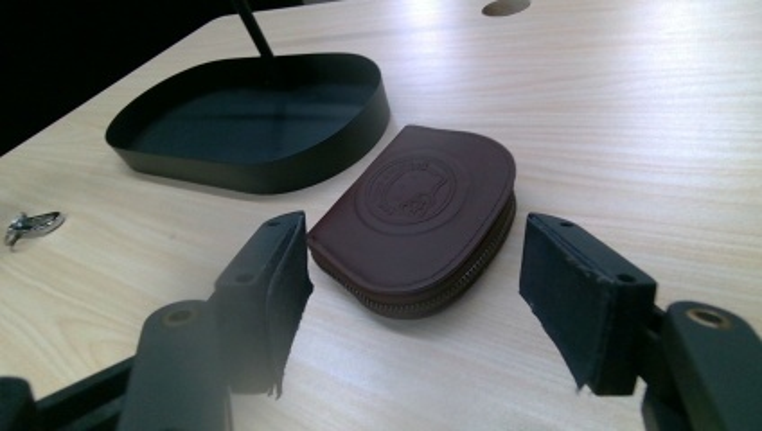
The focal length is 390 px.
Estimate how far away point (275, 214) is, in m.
0.266
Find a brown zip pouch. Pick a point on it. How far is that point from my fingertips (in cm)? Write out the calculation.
Where the fingertips would meet: pixel (411, 238), depth ≈ 11.2 cm
Brown zip pouch: pixel (405, 239), depth ≈ 18.3 cm
Forward = object depth - fingertip depth = 18.3 - 11.2 = 7.1 cm
Right of the fingertips ≈ 0.3 cm
Down from the fingertips ≈ 0.5 cm
Distance = sqrt(forward^2 + right^2 + down^2) = sqrt(7.1^2 + 0.3^2 + 0.5^2) = 7.1 cm
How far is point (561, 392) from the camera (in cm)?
14.7
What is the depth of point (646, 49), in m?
0.287
